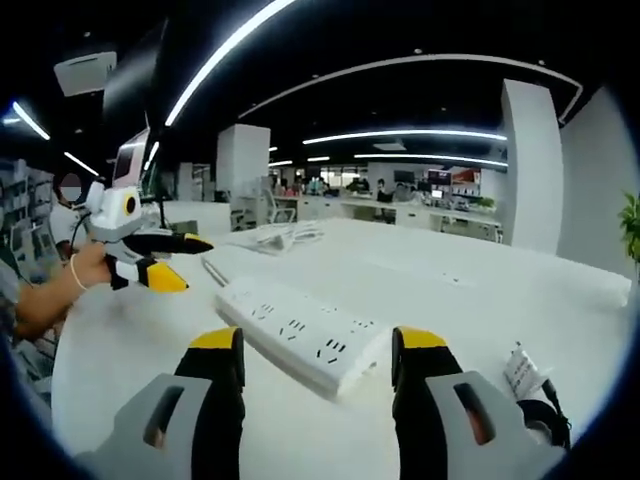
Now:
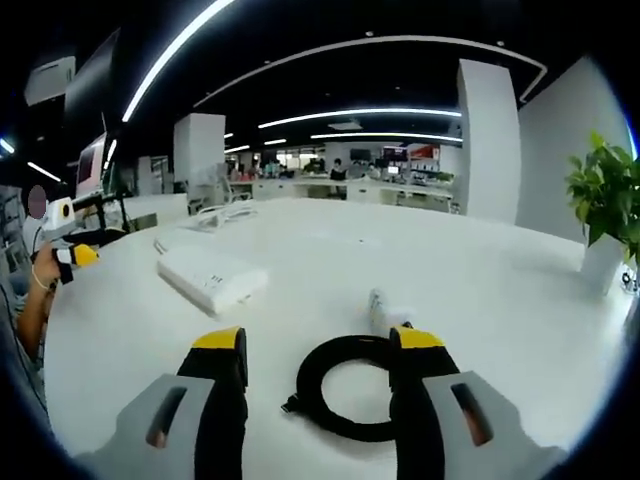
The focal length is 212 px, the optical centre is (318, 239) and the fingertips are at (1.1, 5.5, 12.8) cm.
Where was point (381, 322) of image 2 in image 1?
[531, 385]
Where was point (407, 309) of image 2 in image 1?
[550, 368]
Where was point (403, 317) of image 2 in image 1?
[546, 377]
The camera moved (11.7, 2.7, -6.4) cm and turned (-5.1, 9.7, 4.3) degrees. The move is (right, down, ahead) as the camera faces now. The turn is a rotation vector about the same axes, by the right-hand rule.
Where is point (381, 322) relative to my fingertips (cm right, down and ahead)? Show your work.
Same point in image 1: (531, 385)
Lens distortion: too large to triangulate
Estimated depth: about 17.6 cm
Right of the camera: about 5.7 cm
Down from the camera: about 7.6 cm
Offset = (right, down, depth) - fingertips = (5.7, 7.6, 17.6) - (1.1, 5.5, 12.8) = (4.6, 2.1, 4.8) cm
Between the fingers? no
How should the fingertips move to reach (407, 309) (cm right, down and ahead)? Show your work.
Same point in image 1: (550, 368)
Lens distortion: too large to triangulate
Estimated depth: about 17.4 cm
Right of the camera: about 8.2 cm
Down from the camera: about 6.5 cm
Offset = (right, down, depth) - fingertips = (8.2, 6.5, 17.4) - (1.1, 5.5, 12.8) = (7.1, 1.0, 4.6) cm
Between the fingers? no
